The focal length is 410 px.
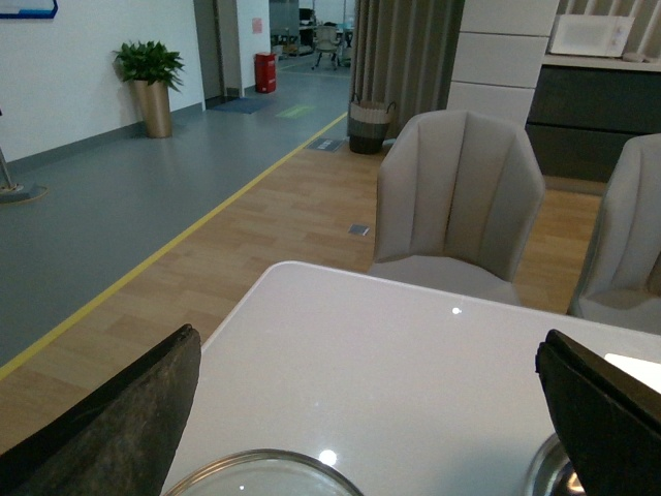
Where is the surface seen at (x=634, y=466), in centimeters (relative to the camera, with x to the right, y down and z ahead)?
(5.4, 3.7, 7.2)

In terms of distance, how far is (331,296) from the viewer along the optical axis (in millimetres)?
712

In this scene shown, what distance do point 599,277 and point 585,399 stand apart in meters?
1.311

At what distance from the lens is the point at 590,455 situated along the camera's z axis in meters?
0.082

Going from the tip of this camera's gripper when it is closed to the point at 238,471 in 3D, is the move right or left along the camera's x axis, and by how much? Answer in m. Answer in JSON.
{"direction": "left", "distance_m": 0.104}

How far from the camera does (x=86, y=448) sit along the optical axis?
0.202 ft

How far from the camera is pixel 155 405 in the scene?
0.078 metres

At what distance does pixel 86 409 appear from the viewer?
0.069 meters

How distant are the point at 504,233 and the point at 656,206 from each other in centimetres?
39.4

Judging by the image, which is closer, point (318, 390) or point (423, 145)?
point (318, 390)

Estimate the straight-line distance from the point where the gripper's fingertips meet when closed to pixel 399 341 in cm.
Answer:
53.9

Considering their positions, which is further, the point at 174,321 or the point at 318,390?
the point at 174,321

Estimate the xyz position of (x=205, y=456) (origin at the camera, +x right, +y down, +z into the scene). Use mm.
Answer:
(-136, 220, 446)

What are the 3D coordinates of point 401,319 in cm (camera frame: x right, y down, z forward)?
(11.5, 10.5, 66.5)

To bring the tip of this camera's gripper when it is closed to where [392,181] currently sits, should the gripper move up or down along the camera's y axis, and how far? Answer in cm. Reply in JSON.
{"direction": "up", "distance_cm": 24.3}

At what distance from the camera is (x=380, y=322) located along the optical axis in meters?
0.656

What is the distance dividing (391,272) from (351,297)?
0.619m

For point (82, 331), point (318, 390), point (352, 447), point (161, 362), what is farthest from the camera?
point (82, 331)

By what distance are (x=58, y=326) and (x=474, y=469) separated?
179.4 centimetres

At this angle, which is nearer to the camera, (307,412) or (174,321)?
(307,412)

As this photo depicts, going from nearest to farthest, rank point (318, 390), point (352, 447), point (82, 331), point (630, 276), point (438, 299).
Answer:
point (352, 447) → point (318, 390) → point (438, 299) → point (630, 276) → point (82, 331)

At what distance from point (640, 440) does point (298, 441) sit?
448mm

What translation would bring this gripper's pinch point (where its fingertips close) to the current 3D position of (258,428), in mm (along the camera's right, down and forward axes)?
(-92, 183, 381)

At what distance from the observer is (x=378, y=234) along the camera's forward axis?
4.371 feet

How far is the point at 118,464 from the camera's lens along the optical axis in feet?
0.224

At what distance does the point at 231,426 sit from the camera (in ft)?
1.586

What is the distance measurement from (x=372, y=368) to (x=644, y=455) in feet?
1.708
